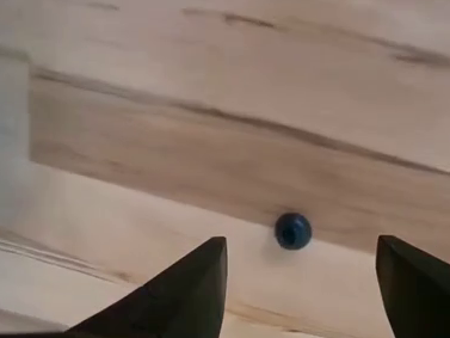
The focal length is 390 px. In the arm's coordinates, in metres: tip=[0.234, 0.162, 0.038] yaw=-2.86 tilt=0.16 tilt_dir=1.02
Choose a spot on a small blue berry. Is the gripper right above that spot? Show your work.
Small blue berry: at (293, 229)
Going straight down, the gripper lands at: (311, 175)
Gap right in the image ≈ -0.007 m
Gap up in the image ≈ -0.021 m
Image right, in the arm's axes = (cos(yaw), sin(yaw)) = (cos(-2.86), sin(-2.86)) = (-0.961, -0.278)
Image up, in the arm's axes = (-sin(yaw), cos(yaw)) = (0.278, -0.961)
Move = gap right × image right + gap up × image up = -0.007 × (-0.961, -0.278) + (-0.021) × (0.278, -0.961) = (0.001, 0.022) m
New position = tip + move = (0.234, 0.162) + (0.001, 0.022) = (0.235, 0.184) m
Length of the move = √(0.001² + 0.022²) = 0.022 m
Lined up (within 0.02 m)? 0.022 ≥ 0.02, so no
